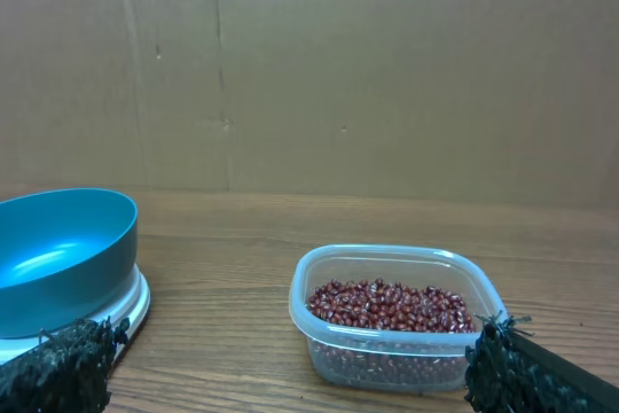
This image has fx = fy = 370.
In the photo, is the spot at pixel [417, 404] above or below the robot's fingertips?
The spot at pixel [417, 404] appears below the robot's fingertips in the photo.
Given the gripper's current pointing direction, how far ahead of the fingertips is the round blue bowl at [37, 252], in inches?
Estimated 9.8 inches.
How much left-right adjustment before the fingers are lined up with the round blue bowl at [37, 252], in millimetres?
Roughly 268 millimetres to the left for the round blue bowl at [37, 252].
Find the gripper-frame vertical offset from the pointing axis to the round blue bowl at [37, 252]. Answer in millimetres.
The TCP, moving up or down in gripper coordinates to center on the round blue bowl at [37, 252], needs to go 131 millimetres down.
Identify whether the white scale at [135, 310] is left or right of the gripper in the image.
Easy: left.
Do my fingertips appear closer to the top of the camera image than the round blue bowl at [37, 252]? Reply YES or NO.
NO.
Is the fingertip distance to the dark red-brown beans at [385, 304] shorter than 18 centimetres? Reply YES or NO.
NO
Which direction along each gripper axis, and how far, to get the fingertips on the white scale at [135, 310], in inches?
In the end effector's own frame, reaching the white scale at [135, 310] takes a move of 5.9 inches to the left, 6.3 inches down and 7.8 inches forward.
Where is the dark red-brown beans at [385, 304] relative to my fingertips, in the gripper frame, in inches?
In the end effector's own frame, reaching the dark red-brown beans at [385, 304] takes a move of 2.9 inches to the right, 5.4 inches down and 7.1 inches forward.
